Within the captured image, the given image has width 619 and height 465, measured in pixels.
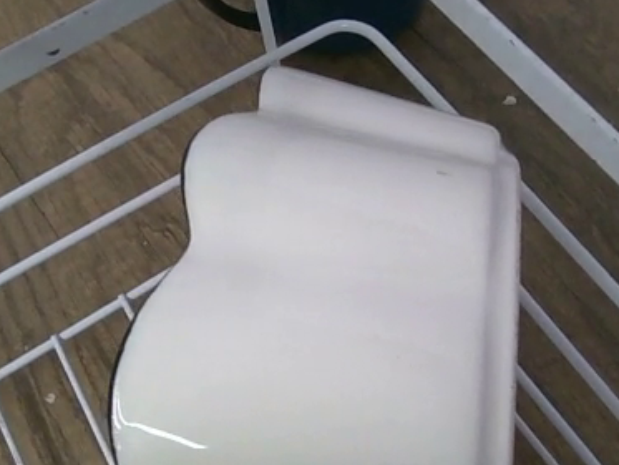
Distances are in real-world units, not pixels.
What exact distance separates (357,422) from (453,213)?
3.2cm

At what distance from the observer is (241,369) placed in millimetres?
77

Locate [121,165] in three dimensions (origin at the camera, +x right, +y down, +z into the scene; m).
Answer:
(-0.085, -0.030, 0.294)

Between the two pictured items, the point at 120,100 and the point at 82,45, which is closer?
the point at 82,45

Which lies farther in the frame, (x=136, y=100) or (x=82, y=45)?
(x=136, y=100)

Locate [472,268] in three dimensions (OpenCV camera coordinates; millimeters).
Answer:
(21, 5, 85)

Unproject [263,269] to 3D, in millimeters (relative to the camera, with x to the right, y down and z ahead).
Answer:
(-6, 5, 83)

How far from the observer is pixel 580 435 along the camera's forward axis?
0.222 metres

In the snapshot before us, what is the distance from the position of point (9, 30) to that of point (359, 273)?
1.066 feet

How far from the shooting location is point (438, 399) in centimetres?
7.5

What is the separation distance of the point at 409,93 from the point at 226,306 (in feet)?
0.783

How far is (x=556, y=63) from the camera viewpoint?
30.4cm

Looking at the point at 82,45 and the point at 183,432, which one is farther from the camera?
the point at 82,45

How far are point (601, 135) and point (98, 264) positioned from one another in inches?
7.92

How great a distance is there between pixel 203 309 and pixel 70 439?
18.5 cm

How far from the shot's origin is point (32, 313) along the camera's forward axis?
26.2cm

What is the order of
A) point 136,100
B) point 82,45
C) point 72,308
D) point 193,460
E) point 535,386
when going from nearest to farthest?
point 193,460 < point 82,45 < point 535,386 < point 72,308 < point 136,100

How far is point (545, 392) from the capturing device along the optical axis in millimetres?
230

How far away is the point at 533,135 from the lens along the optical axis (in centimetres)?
28.5

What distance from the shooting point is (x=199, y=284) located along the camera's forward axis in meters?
0.083

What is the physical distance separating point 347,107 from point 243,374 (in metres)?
0.048

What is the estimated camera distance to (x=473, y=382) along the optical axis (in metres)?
0.077

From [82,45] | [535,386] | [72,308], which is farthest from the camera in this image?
[72,308]
